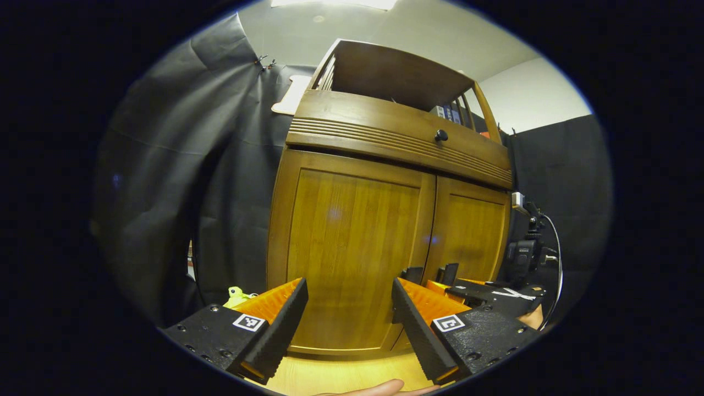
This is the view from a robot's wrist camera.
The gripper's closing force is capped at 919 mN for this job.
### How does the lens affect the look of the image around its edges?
The wide fisheye lens bends the scene and leaves the edges of the frame black.

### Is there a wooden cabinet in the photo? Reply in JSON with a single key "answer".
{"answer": "yes"}

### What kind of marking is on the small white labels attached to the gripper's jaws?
The labels carry a black-and-white square marker pattern.

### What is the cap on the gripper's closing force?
The closing force is capped at 919 mN.

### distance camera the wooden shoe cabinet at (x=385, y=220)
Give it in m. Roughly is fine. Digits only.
0.28

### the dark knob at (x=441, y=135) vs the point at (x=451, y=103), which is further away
point at (x=451, y=103)

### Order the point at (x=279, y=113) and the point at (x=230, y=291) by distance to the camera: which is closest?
point at (x=230, y=291)

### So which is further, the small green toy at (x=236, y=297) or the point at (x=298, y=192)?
small green toy at (x=236, y=297)

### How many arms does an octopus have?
Eight arms

